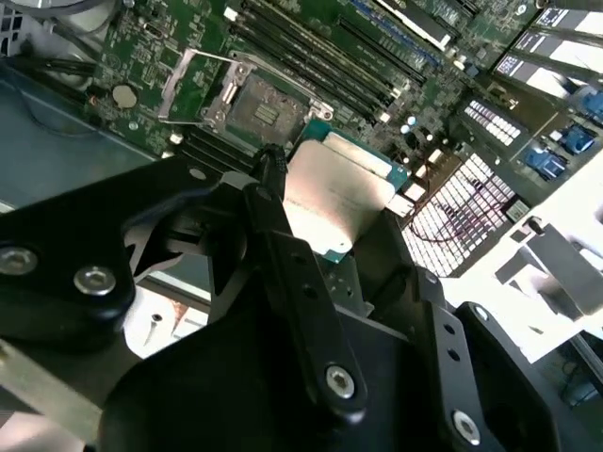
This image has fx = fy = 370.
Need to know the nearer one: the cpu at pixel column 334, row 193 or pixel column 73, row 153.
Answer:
the cpu at pixel column 334, row 193
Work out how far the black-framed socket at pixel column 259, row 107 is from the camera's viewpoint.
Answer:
0.333 meters
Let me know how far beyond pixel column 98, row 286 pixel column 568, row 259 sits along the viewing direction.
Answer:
0.281 meters
